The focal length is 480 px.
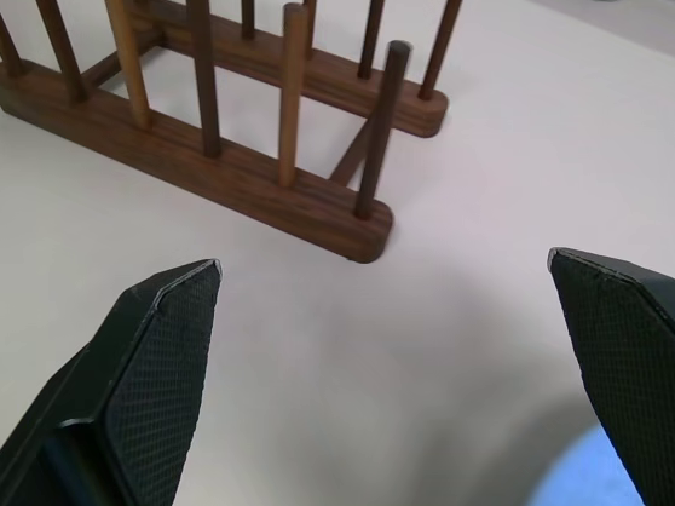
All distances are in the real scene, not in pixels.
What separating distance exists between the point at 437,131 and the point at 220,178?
130mm

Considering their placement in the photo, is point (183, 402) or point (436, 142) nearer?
point (183, 402)

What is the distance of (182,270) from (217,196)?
132mm

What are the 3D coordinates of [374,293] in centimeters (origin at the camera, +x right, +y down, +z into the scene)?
(1.5, 1.7, 19.9)

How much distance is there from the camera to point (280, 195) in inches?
8.06

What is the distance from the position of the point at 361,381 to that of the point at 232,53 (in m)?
0.203

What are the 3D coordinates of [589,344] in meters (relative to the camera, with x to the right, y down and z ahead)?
(0.047, 0.017, 0.088)

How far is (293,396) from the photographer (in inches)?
6.57

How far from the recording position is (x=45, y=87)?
0.734ft

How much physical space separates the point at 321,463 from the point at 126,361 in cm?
10.8

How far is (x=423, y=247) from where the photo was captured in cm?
21.6

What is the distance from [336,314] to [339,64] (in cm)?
15.7

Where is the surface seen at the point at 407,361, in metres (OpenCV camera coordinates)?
(0.026, 0.041, 0.180)

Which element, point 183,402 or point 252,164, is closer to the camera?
point 183,402

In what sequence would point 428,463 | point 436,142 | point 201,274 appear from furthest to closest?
1. point 436,142
2. point 428,463
3. point 201,274

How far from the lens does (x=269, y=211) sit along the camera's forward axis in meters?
0.208

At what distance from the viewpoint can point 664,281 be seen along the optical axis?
0.075 meters

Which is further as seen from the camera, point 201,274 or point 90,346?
point 201,274

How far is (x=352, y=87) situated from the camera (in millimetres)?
262

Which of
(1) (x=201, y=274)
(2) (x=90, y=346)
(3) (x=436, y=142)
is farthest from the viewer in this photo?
(3) (x=436, y=142)

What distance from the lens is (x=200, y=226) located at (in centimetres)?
21.2

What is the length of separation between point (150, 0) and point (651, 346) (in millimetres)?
318

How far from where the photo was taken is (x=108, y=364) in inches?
2.48
